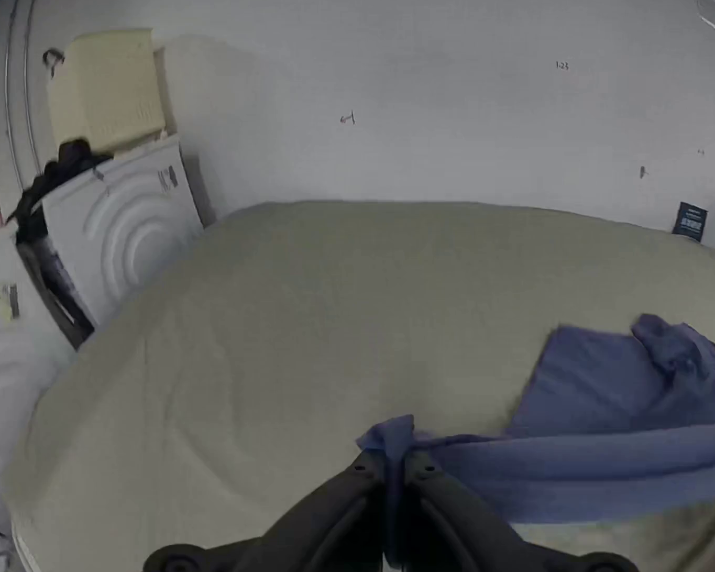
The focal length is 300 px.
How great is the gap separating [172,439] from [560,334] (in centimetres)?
50.9

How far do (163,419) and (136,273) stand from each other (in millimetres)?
648

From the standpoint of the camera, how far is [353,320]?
0.414 meters

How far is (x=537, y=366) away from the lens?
11.56 inches

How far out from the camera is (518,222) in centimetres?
68.0

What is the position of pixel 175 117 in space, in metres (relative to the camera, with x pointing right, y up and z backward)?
(-0.736, 0.691, -0.943)

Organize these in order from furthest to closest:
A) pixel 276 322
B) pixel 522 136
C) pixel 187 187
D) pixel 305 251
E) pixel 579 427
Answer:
pixel 187 187 → pixel 522 136 → pixel 305 251 → pixel 276 322 → pixel 579 427

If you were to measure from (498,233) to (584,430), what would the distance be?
50.6 cm

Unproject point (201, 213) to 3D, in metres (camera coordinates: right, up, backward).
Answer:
(-0.672, 0.324, -1.171)

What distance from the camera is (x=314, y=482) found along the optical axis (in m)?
0.226

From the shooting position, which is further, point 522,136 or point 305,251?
point 522,136

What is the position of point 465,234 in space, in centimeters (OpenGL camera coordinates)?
(23.7, 11.9, -63.1)

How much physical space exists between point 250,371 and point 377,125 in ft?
2.586

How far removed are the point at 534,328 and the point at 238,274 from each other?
1.790 ft

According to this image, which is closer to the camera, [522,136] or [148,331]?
[148,331]

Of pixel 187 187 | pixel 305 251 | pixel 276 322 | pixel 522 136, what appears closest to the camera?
pixel 276 322

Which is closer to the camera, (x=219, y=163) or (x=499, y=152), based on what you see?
(x=499, y=152)

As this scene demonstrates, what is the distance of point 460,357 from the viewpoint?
12.94 inches

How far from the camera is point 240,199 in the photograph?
1091mm

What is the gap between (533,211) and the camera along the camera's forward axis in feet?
2.464

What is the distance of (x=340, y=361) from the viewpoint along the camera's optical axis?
13.79 inches

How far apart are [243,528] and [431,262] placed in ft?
1.604

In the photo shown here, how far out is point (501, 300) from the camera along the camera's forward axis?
16.27 inches
